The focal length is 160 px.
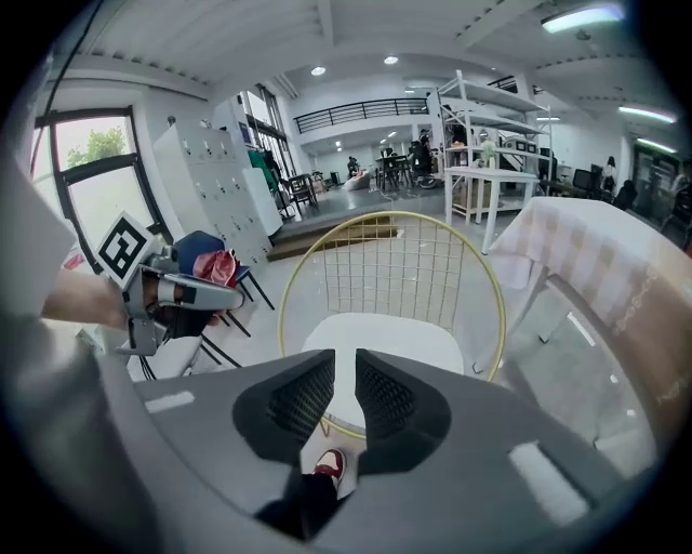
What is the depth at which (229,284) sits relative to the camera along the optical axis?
970 millimetres

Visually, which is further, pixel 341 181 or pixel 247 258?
pixel 341 181

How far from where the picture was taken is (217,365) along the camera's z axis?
90.1 centimetres

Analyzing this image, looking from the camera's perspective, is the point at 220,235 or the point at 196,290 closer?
the point at 196,290

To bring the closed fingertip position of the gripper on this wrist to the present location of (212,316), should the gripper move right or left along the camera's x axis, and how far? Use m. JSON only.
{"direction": "left", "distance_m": 0.177}

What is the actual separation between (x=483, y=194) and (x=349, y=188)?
364.8 cm

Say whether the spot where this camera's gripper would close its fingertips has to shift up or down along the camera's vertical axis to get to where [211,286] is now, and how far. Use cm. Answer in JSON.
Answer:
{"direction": "up", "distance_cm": 3.7}

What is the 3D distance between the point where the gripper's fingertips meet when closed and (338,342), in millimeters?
357

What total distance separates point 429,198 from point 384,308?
215.3cm

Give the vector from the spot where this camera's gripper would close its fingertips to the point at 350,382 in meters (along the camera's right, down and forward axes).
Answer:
(0.018, 0.201, 0.230)

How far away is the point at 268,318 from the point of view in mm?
1237

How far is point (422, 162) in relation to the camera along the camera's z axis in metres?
3.763

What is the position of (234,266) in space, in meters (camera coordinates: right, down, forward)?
(-0.813, -0.039, 1.058)

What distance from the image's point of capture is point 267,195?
2282mm

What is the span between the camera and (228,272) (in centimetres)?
102.0

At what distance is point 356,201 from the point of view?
9.552 feet

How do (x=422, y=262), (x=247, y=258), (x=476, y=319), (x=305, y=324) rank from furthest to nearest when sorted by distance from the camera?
(x=247, y=258), (x=422, y=262), (x=305, y=324), (x=476, y=319)

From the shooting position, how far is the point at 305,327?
1.094m

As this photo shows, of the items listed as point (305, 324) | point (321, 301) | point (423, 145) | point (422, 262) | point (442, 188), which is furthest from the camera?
point (423, 145)

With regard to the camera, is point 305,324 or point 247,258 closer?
point 305,324

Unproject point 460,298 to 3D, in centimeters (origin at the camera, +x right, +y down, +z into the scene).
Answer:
(79.9, 18.2, 101.0)

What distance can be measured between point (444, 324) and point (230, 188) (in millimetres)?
2374

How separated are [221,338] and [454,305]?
5.953 ft

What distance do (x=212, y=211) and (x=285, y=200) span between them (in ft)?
6.979

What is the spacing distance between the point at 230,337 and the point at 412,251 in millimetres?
1849

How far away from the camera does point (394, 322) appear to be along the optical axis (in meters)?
0.450

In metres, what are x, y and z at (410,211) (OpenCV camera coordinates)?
(1.010, -0.953, 2.398)
